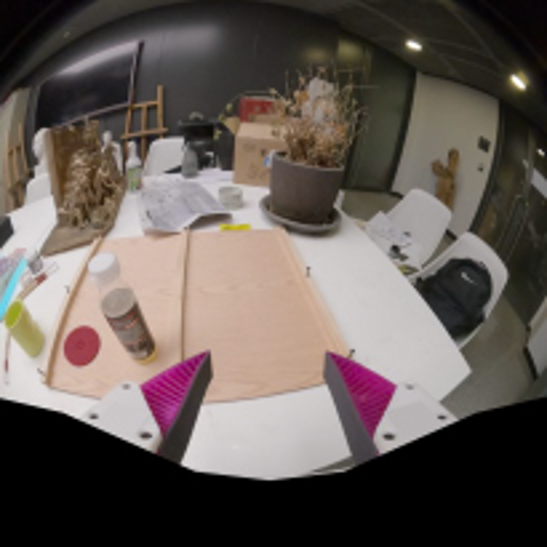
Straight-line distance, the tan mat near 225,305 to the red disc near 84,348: 30 centimetres.
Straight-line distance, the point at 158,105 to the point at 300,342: 251 centimetres.
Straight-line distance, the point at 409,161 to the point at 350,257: 380 centimetres.
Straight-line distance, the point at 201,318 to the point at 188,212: 42 centimetres.
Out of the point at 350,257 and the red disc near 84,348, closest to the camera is the red disc near 84,348.
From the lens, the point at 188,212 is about 69 centimetres away.
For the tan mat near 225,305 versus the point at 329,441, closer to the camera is the point at 329,441.
